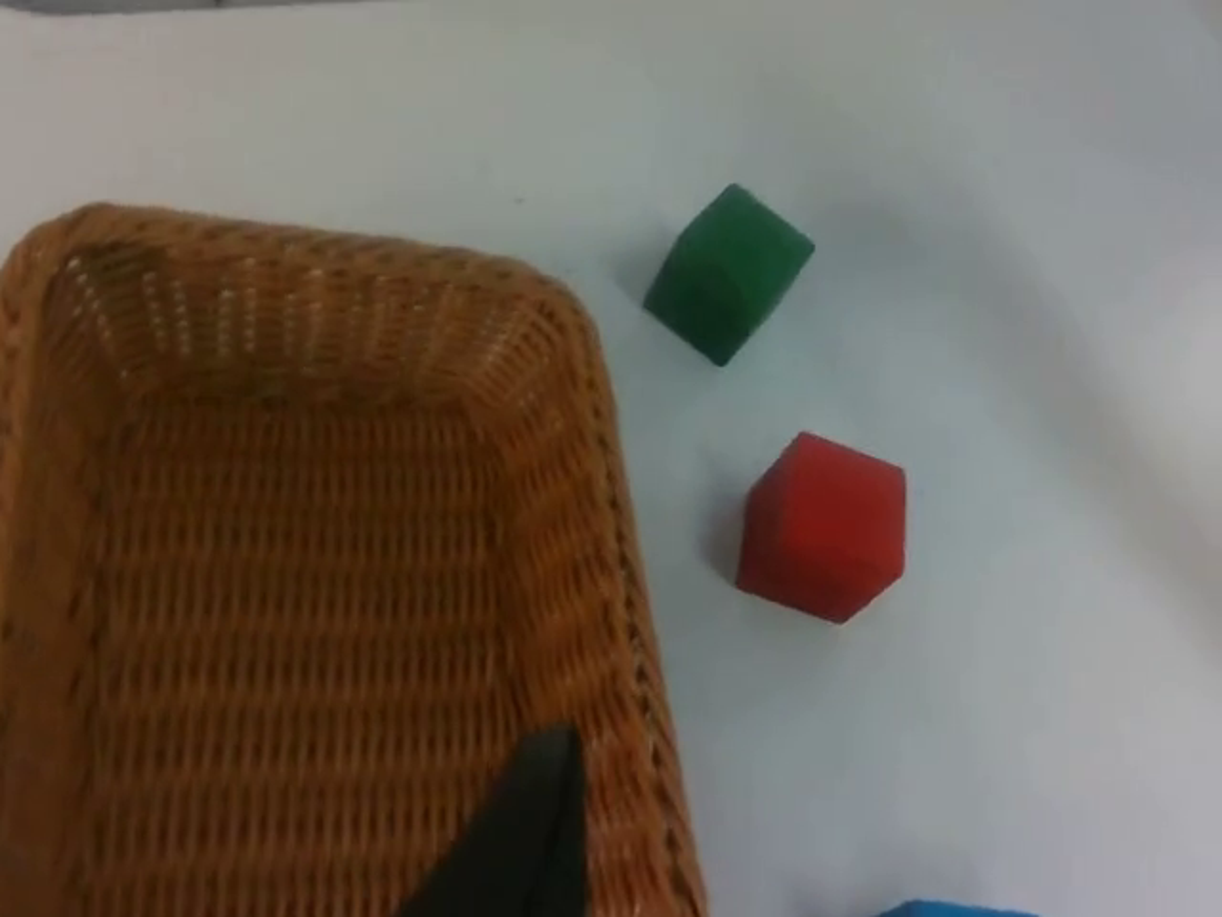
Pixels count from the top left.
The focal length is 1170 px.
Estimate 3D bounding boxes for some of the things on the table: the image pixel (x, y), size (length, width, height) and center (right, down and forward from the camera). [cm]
1. red cube: [823, 532]; [5.1, 4.9, 5.1]; [8.1, 3.0, 46.6] cm
2. green cube: [730, 268]; [5.0, 4.8, 5.1]; [5.1, -7.8, 52.7] cm

